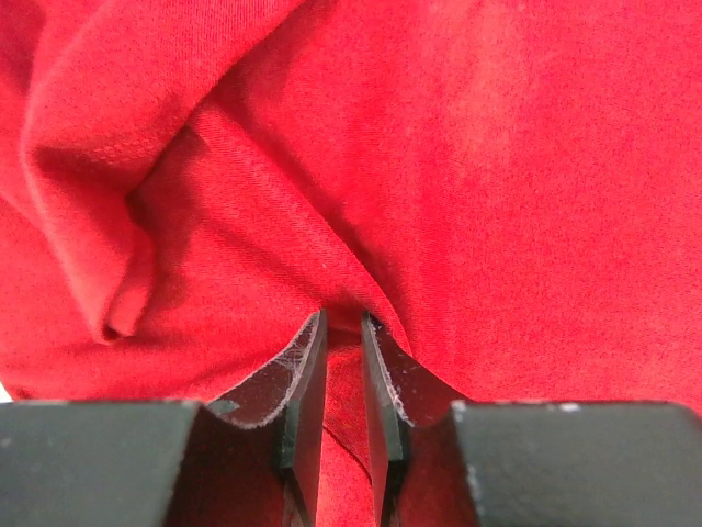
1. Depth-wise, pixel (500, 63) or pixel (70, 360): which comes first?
pixel (500, 63)
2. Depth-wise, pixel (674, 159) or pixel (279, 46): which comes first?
pixel (674, 159)
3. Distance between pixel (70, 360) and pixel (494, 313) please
approximately 16.9 centimetres
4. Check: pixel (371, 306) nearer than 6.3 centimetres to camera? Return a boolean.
false
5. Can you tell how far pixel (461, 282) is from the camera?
approximately 14.7 centimetres
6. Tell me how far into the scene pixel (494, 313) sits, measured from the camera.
approximately 14.5 centimetres
